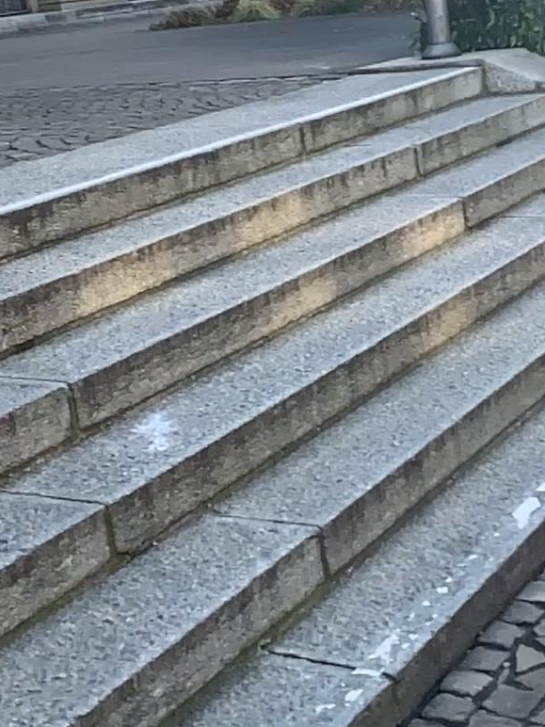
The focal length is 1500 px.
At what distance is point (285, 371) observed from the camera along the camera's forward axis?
4.12 metres

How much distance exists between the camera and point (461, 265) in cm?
480

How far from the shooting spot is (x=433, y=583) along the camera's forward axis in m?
3.39

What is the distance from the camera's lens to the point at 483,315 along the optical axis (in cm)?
483

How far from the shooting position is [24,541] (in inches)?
126

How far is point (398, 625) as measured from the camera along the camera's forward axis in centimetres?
320
